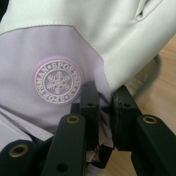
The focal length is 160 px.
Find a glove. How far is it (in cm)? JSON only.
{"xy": [52, 55], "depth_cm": 8.4}
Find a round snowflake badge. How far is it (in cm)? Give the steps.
Pixel: (57, 80)
Opposite edges: (34, 81), (81, 81)
Apparent span = 81 − 34 = 47 px
Physical span ≈ 2.6 cm
Distance from the camera = focal length × physical span / apparent span = 160 × 2.6 / 47 = 8.9 cm
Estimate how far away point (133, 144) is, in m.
0.08
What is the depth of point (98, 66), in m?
0.09
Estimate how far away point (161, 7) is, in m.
0.08
